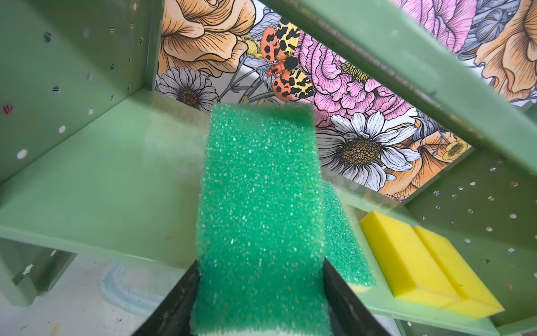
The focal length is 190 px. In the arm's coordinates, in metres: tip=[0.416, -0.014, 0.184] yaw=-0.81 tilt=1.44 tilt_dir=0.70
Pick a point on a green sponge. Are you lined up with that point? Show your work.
Green sponge: pixel (260, 231)
Going straight down, the gripper lands at: (260, 271)
Offset right in the image: about -0.010 m
Offset up in the image: about 0.004 m
Image right, in the arm's axes = (cos(yaw), sin(yaw)) = (cos(-0.81), sin(-0.81)) = (0.689, -0.724)
Image up, in the arm's axes = (-sin(yaw), cos(yaw)) = (0.724, 0.689)
Move = offset right * image right + offset up * image up = -0.010 * (0.689, -0.724) + 0.004 * (0.724, 0.689) = (-0.004, 0.010) m
Target = tip + move = (0.416, -0.014) + (-0.004, 0.010) = (0.412, -0.004) m
Distance to move = sqrt((-0.004)^2 + 0.010^2) = 0.011 m
Lined up (within 0.02 m)? 0.011 < 0.02, so yes
